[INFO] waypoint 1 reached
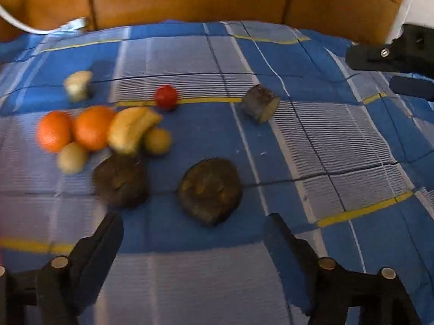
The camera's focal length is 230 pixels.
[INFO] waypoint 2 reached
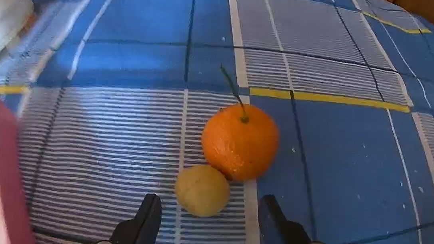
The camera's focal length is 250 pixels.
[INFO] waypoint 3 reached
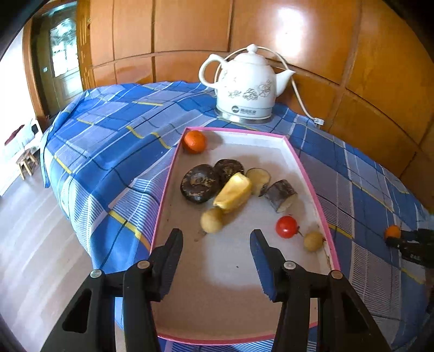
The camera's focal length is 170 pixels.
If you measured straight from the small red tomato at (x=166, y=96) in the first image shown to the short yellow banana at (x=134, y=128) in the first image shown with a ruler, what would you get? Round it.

Roughly 6 cm in a straight line.

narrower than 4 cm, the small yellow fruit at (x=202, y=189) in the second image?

Yes

